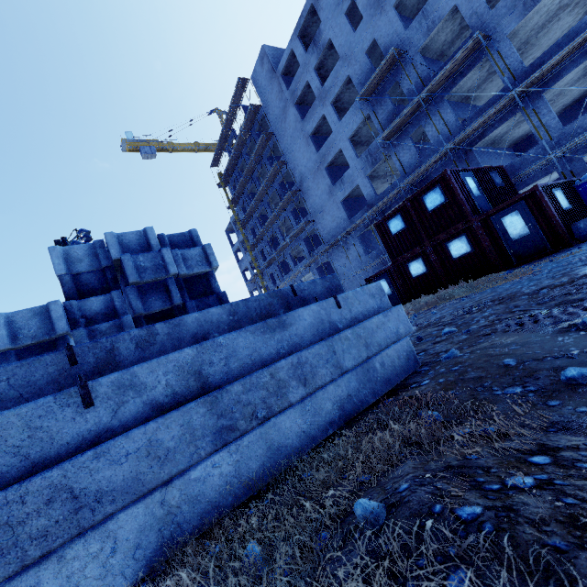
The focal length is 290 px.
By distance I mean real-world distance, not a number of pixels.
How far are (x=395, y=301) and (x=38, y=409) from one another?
1762 cm

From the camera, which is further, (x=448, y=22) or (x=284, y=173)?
(x=284, y=173)

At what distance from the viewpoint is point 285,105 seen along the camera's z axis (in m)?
32.6

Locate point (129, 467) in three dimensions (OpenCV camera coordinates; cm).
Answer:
(-98, 104, 176)

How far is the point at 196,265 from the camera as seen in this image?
165 inches

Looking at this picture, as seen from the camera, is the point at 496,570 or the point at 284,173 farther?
the point at 284,173

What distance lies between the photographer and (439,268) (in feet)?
48.4

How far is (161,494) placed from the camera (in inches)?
70.9

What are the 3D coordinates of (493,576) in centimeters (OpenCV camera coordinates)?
(50, 71, 74)

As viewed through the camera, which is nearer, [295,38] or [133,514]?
[133,514]

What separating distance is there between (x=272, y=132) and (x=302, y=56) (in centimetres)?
820

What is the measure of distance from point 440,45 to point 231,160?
29691 millimetres

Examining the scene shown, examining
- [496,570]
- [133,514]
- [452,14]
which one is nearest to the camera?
[496,570]

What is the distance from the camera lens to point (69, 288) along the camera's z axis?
3473 millimetres

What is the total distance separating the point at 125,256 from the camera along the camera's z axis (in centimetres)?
361

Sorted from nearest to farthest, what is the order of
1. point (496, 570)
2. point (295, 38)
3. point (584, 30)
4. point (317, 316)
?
1. point (496, 570)
2. point (317, 316)
3. point (584, 30)
4. point (295, 38)

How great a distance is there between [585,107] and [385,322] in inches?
1119

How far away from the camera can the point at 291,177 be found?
3841cm

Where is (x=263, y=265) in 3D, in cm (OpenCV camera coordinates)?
(-434, -407, 4275)

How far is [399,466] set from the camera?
153cm

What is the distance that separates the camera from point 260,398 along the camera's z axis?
2336 mm

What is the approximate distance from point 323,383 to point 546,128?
70.0ft

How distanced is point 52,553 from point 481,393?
108 inches
